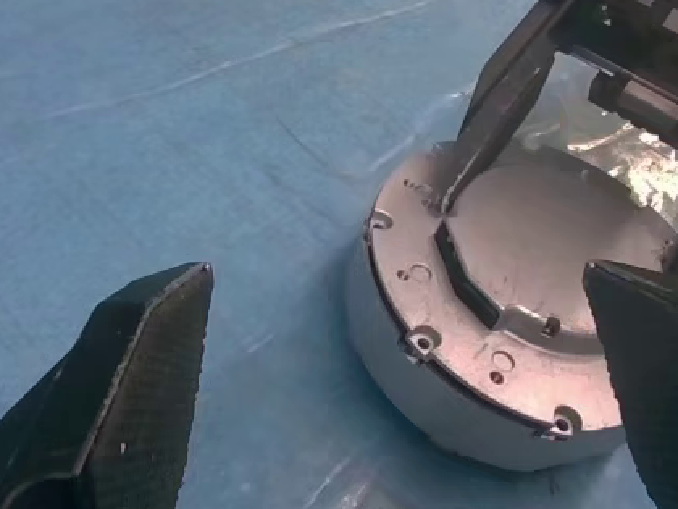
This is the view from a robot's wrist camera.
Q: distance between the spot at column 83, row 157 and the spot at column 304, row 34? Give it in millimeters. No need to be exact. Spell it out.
One hundred fifteen millimetres

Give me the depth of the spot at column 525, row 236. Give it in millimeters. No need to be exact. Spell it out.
One hundred sixty-three millimetres

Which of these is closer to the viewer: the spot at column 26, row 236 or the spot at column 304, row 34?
The spot at column 26, row 236

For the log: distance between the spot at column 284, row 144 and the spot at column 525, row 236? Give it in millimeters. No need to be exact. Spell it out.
One hundred one millimetres

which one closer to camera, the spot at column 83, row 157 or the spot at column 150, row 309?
The spot at column 150, row 309

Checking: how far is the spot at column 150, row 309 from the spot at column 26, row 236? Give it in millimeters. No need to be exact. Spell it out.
One hundred twenty-eight millimetres

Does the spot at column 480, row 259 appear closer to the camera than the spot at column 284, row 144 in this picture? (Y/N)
Y

